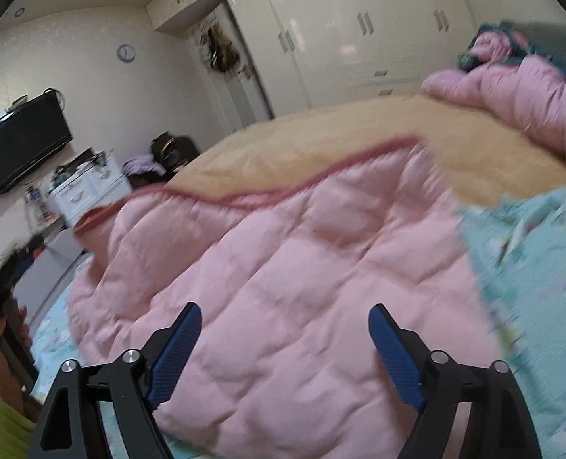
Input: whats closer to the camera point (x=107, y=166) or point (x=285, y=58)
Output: Point (x=107, y=166)
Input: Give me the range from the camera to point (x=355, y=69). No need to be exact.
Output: 6 ft
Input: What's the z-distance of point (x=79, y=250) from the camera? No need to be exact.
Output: 3 ft
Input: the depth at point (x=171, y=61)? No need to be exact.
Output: 7 ft
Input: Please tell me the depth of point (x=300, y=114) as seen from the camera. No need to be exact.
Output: 5 ft
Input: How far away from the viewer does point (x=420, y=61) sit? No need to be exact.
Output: 5 ft
